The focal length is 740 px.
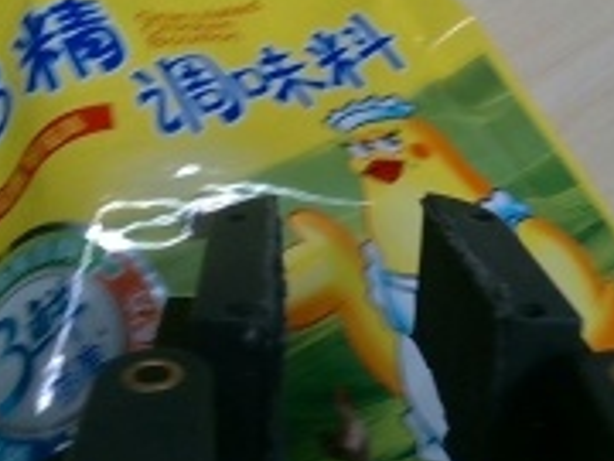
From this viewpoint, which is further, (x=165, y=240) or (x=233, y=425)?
(x=165, y=240)

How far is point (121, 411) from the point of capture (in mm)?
64

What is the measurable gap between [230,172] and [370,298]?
3.4 centimetres

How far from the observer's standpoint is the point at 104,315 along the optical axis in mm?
114

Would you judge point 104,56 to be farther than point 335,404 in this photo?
Yes

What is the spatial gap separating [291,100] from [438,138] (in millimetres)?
30

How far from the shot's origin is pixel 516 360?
0.076 metres

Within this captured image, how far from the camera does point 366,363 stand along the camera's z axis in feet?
0.398

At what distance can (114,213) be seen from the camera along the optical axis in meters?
0.125

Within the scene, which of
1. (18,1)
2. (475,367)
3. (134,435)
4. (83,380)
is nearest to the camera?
(134,435)

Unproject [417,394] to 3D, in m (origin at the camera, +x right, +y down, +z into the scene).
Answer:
(0.018, 0.026, 0.120)

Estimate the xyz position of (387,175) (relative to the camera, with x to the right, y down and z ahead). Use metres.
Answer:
(0.015, -0.010, 0.139)

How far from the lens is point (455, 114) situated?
0.154 meters

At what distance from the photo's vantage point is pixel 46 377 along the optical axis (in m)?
0.112

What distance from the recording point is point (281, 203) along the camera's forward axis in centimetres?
13.2

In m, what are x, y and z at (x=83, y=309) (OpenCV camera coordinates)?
(-0.036, 0.013, 0.118)

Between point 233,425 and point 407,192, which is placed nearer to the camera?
point 233,425

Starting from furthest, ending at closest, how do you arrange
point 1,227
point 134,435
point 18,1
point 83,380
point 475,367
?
point 18,1, point 1,227, point 83,380, point 475,367, point 134,435

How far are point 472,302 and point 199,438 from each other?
3.6 centimetres

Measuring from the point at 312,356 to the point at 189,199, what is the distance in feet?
0.112

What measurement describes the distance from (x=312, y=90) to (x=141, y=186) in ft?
0.135

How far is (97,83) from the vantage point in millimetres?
138

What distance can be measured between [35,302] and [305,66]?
0.071m
